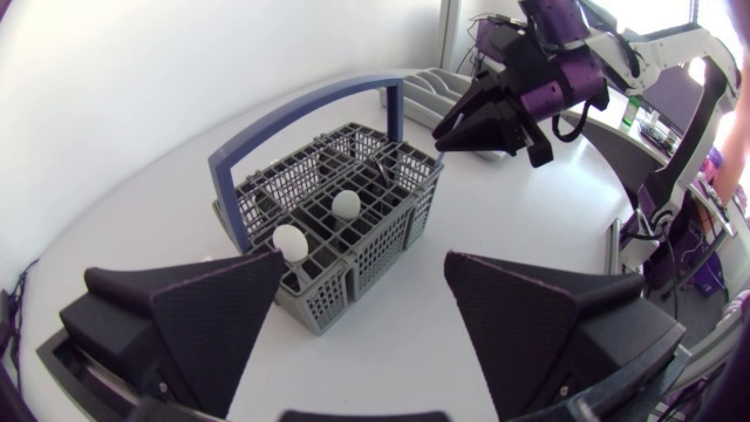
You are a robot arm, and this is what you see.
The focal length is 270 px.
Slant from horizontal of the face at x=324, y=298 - 88 deg
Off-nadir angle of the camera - 42 deg
